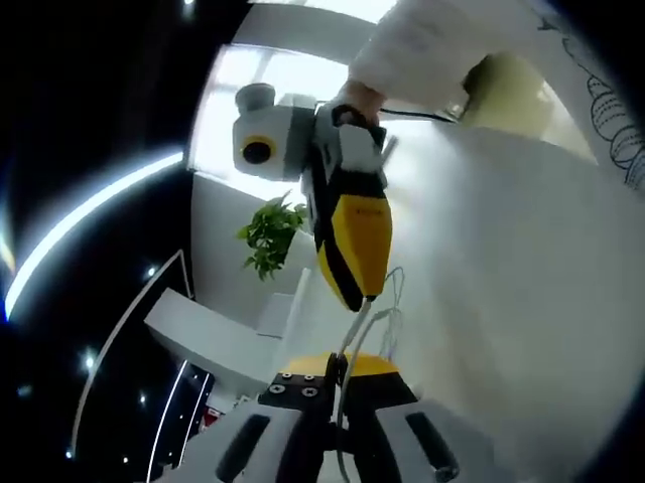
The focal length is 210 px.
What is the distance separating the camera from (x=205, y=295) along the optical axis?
3327mm

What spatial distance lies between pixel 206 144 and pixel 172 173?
0.63 meters

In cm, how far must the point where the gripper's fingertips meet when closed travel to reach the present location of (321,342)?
21.8

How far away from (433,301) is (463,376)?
2.30 inches

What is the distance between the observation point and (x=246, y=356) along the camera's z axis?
2393 millimetres

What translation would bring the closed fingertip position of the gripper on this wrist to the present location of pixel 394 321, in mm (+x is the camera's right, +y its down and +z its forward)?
(55, 7, 35)

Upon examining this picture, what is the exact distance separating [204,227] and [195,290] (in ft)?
4.75

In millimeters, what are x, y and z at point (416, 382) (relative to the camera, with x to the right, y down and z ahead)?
(53, 81, 104)

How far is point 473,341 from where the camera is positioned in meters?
0.08

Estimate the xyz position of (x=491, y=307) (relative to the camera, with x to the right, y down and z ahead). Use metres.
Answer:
(0.080, 0.028, 0.079)

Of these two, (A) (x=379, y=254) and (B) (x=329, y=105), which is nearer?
(A) (x=379, y=254)

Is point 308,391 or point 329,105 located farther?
point 329,105

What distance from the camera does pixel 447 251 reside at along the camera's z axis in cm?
13.1

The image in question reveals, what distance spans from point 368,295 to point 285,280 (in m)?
2.90

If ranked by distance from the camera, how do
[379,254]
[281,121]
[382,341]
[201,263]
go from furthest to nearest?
[201,263]
[382,341]
[281,121]
[379,254]

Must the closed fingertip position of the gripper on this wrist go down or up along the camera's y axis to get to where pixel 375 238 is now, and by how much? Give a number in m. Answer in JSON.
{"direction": "up", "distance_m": 0.056}

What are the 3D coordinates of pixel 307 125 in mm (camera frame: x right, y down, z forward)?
(-16, -92, 133)

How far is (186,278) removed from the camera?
3071mm

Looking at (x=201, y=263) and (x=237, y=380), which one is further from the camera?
(x=201, y=263)

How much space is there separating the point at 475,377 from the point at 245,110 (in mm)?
224

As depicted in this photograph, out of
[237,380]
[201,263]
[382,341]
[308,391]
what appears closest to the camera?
[308,391]

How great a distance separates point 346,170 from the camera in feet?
0.34

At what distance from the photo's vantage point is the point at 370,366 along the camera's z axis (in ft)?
0.29

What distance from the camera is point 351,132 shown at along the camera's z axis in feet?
0.35

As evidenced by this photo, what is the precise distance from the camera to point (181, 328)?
87.41 inches

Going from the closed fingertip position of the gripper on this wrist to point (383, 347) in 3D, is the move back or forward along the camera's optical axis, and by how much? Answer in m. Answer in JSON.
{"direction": "forward", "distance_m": 0.033}

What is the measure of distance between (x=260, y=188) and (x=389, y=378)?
2487 mm
